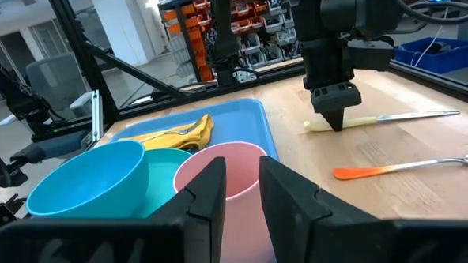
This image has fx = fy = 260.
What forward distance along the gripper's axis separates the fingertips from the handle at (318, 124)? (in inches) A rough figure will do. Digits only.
12
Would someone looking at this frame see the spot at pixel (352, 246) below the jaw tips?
yes
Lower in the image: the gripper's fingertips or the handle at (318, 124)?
the gripper's fingertips
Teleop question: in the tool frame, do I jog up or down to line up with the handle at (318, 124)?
down
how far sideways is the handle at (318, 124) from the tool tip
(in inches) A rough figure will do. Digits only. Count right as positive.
6
